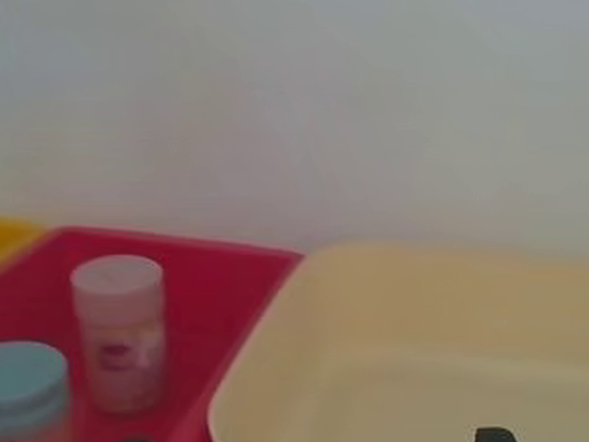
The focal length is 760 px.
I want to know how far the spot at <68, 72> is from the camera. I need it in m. 0.534
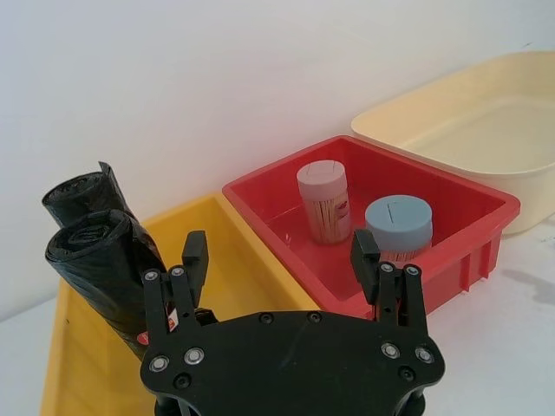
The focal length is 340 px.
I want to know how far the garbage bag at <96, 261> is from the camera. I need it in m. 0.170
